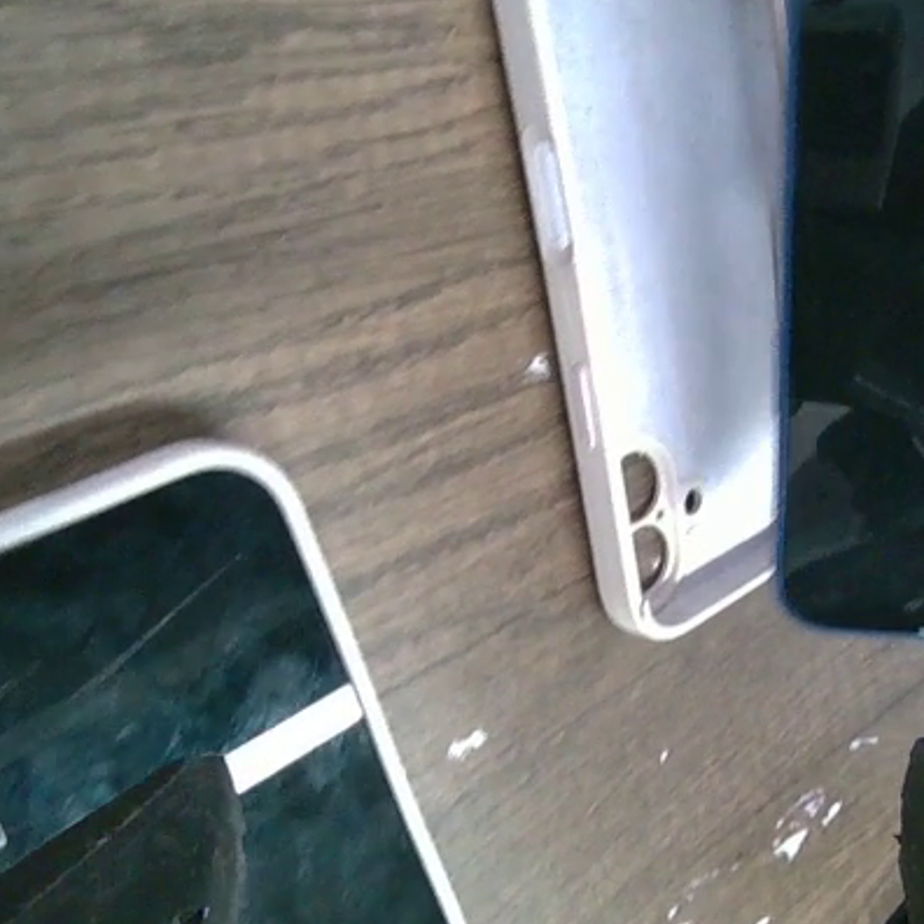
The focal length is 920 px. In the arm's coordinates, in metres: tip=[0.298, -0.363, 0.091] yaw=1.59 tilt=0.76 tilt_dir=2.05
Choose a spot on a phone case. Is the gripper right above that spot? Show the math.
Phone case: pixel (640, 17)
Spot straight below the gripper: (292, 653)
Gap right in the picture ≈ 0.085 m
Gap up in the picture ≈ 0.118 m
Picture right, in the arm's axes = (cos(yaw), sin(yaw)) = (cos(1.59), sin(1.59)) = (-0.019, 1.000)
Picture up, in the arm's axes = (-sin(yaw), cos(yaw)) = (-1.000, -0.019)
Move = gap right × picture right + gap up × picture up = 0.085 × (-0.019, 1.000) + 0.118 × (-1.000, -0.019) = (-0.120, 0.083) m
Goal = tip + move = (0.298, -0.363) + (-0.120, 0.083) = (0.178, -0.280) m
Distance to move = √((-0.120)² + 0.083²) = 0.146 m
Lined up (within 0.02 m)? 0.146 ≥ 0.02, so no
